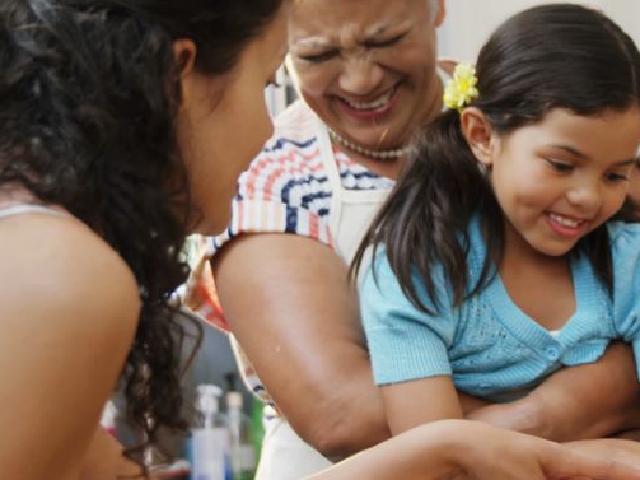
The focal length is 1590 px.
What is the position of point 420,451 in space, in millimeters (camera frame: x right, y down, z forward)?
(83, 174, 1316)

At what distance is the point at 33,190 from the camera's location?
3.18 feet

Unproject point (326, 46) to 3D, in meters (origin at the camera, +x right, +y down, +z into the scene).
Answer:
(0.01, -0.20, 1.66)

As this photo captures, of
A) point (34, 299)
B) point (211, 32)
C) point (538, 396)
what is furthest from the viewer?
point (538, 396)

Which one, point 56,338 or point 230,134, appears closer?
point 56,338

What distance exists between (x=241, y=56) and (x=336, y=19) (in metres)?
0.54

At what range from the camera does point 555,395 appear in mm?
1480

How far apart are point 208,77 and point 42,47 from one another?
13cm

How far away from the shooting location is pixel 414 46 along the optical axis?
1.69 metres

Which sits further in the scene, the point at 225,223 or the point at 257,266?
the point at 257,266

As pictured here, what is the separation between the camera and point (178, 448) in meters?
3.87

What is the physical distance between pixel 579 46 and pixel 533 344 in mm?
296

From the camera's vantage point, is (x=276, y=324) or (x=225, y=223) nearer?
(x=225, y=223)

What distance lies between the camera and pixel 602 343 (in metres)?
1.54

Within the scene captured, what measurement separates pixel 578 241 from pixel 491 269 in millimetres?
98

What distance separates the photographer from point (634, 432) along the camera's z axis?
1582 millimetres

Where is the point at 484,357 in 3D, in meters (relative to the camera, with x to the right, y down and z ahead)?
(0.16, 0.11, 1.54)

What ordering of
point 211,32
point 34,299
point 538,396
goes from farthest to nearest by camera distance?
point 538,396 → point 211,32 → point 34,299

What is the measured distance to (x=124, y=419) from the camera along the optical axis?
122cm

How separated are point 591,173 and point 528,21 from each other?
0.18 metres

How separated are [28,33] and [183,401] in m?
0.31

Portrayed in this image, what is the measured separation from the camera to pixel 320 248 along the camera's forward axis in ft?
5.33

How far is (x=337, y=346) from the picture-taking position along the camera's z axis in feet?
5.14
